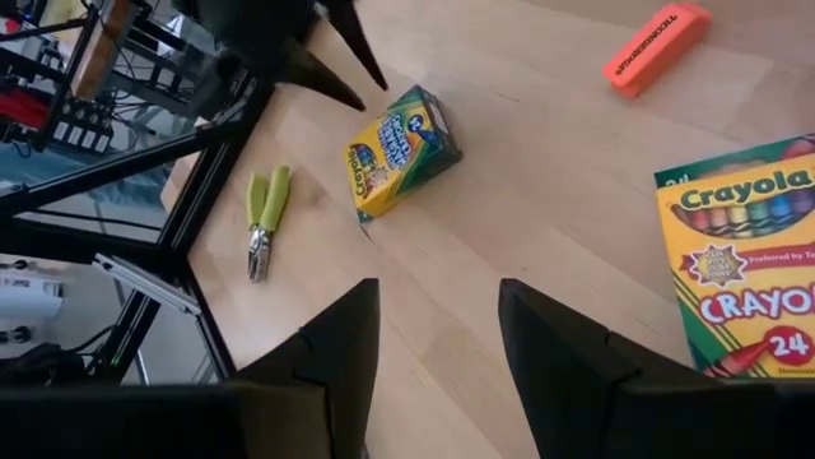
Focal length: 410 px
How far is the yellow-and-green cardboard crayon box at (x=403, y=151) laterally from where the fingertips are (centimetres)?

left: 1.3

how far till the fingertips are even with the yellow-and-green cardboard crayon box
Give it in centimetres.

25.4

